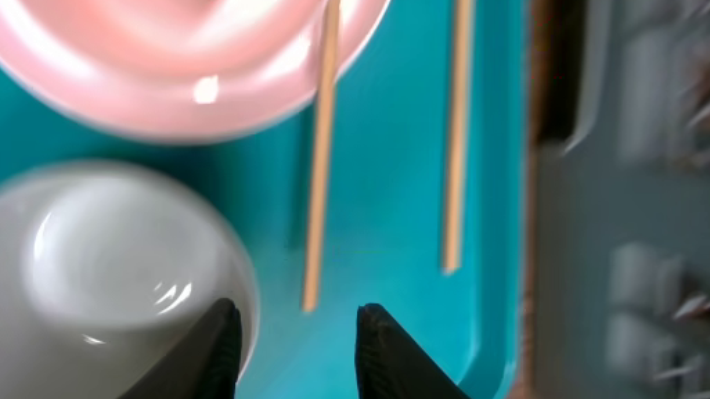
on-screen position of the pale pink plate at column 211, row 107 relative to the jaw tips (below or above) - Above
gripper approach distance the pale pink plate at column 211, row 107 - 11.2 centimetres
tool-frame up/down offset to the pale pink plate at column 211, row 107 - Up: 0.9 centimetres
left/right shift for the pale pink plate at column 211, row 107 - Left: 3.7 centimetres
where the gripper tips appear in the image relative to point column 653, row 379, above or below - Above
